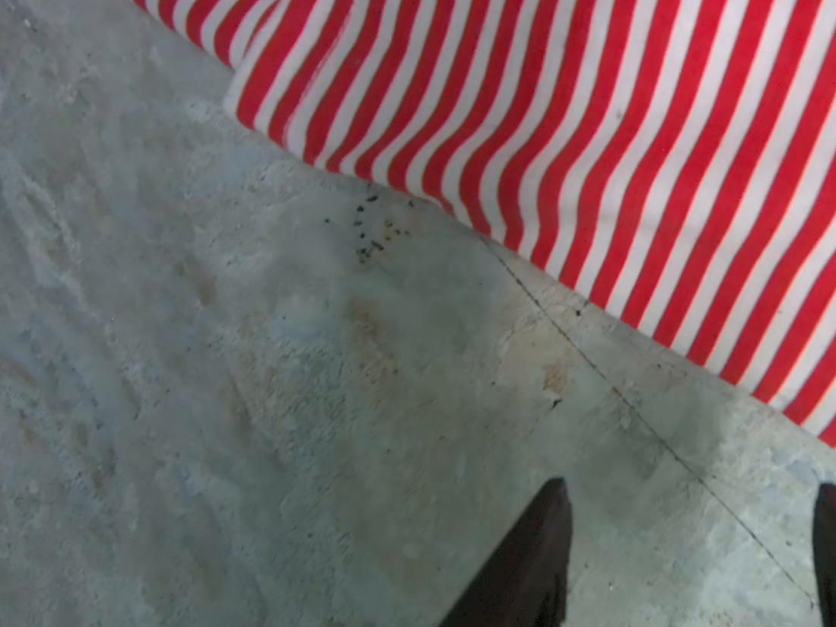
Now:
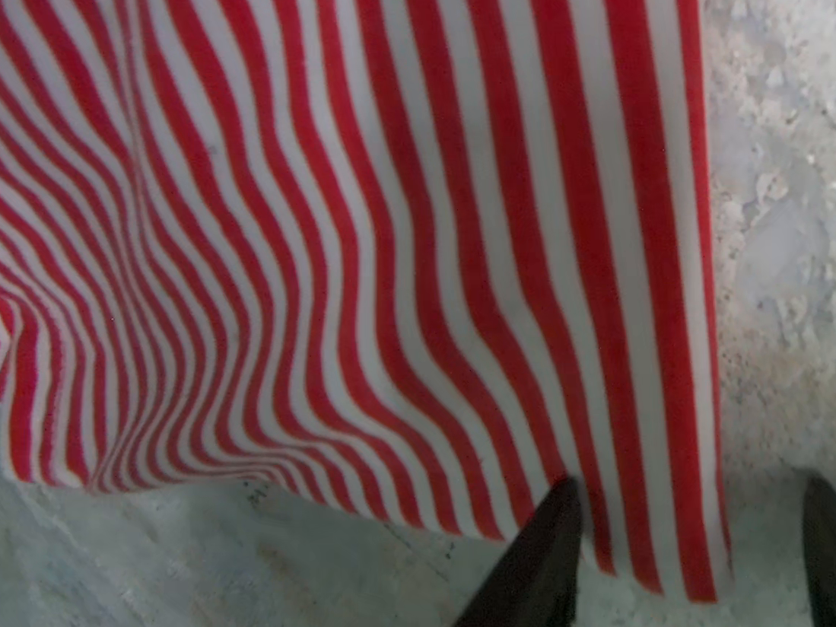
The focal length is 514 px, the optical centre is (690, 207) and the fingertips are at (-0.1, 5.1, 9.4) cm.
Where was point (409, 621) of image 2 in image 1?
[508, 387]
